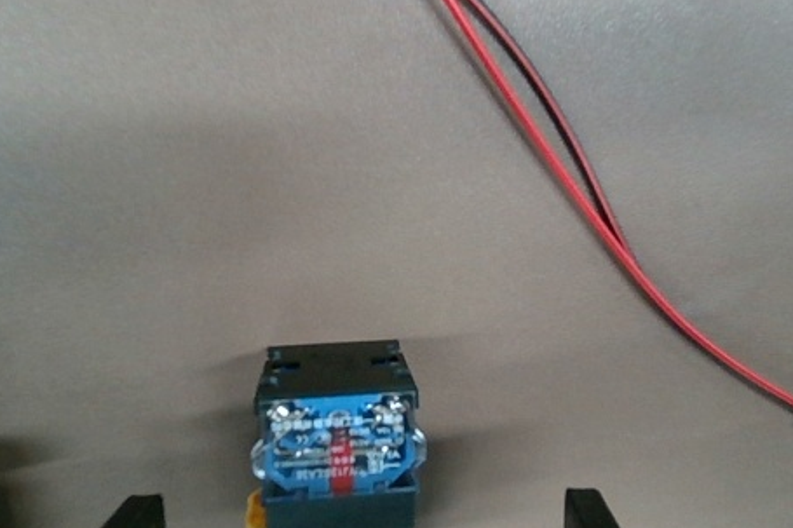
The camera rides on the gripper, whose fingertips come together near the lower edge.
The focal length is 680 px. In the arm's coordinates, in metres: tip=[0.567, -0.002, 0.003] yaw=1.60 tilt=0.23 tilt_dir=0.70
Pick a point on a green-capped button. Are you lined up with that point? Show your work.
Green-capped button: pixel (338, 462)
Where the gripper would land: (369, 506)
Error right in the picture: about -0.007 m
Error up in the picture: about 0.021 m
Picture right, in the arm's axes = (cos(yaw), sin(yaw)) = (cos(1.60), sin(1.60)) = (-0.029, 1.000)
Picture up, in the arm's axes = (-sin(yaw), cos(yaw)) = (-1.000, -0.029)
Move = error right * picture right + error up * picture up = -0.007 * (-0.029, 1.000) + 0.021 * (-1.000, -0.029) = (-0.021, -0.008) m
Target = tip + move = (0.567, -0.002) + (-0.021, -0.008) = (0.546, -0.010) m
Length of the move = sqrt((-0.021)^2 + (-0.008)^2) = 0.022 m
Lined up (within 0.02 m)? 0.022 >= 0.02, so no
